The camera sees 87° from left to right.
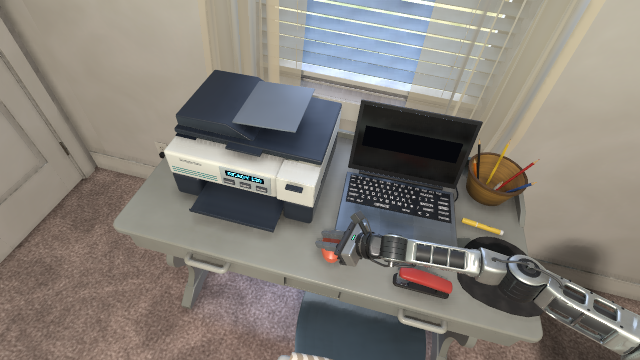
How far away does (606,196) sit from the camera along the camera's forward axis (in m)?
1.352

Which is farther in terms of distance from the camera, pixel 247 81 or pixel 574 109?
pixel 574 109

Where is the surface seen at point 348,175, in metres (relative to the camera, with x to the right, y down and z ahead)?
(0.095, -0.015, 1.140)

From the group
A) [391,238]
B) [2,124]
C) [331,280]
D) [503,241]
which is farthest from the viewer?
[2,124]

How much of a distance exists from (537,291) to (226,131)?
83.7 centimetres

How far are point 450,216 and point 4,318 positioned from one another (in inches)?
74.88

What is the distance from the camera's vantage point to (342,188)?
44.27 inches

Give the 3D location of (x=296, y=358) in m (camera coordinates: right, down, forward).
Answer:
(-0.044, 0.336, 0.642)

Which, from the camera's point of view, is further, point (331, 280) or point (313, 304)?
point (313, 304)

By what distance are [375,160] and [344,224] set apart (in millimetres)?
248

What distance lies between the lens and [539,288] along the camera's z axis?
724 mm

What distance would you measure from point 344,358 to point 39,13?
175.0 centimetres

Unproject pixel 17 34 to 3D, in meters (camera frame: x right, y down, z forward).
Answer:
(-1.313, -0.632, 1.480)

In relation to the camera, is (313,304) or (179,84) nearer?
(313,304)

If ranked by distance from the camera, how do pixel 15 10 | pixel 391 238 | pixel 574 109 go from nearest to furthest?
pixel 391 238 → pixel 574 109 → pixel 15 10

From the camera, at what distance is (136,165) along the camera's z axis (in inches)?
77.80

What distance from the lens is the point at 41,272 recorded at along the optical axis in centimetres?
163.7

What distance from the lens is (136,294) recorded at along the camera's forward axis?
5.252ft

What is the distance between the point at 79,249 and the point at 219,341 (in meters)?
0.888

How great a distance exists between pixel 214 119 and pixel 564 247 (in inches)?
66.22

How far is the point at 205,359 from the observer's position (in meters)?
1.443

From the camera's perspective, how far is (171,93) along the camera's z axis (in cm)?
151.5

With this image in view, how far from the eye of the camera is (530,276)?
0.728 m
